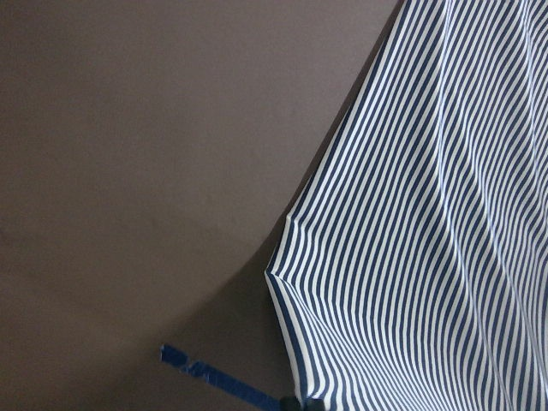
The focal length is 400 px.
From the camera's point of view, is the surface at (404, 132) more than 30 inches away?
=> No
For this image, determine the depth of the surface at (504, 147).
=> 14.3 inches
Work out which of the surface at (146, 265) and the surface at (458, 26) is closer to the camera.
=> The surface at (146, 265)
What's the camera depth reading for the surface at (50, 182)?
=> 8.7 inches
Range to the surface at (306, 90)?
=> 10.7 inches
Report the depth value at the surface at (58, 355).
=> 9.1 inches
